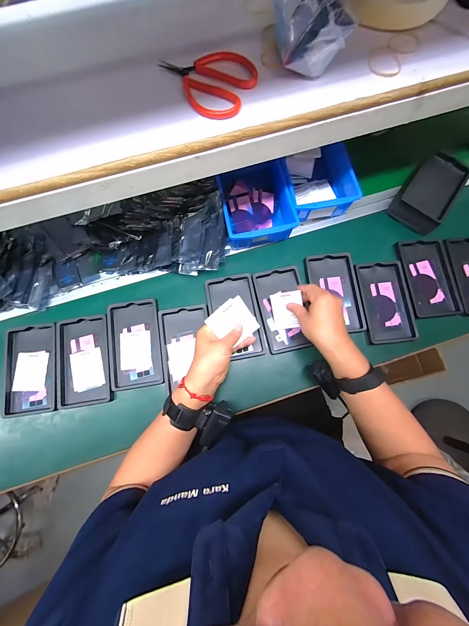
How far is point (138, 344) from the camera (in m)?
0.456
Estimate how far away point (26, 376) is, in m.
0.446
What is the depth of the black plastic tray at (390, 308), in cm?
48.2
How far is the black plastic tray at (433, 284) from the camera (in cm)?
49.6
